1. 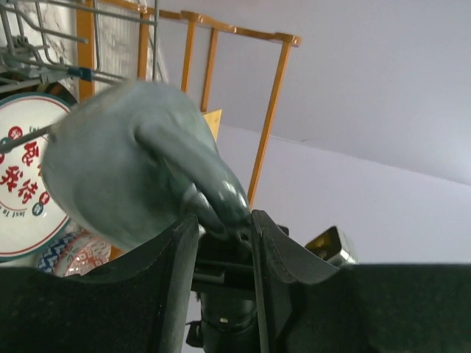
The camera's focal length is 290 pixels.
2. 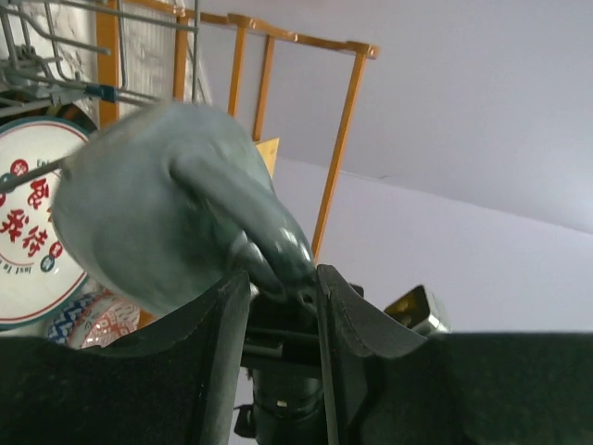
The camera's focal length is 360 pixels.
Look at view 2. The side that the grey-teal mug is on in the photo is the left.
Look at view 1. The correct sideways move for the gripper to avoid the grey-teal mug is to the right.
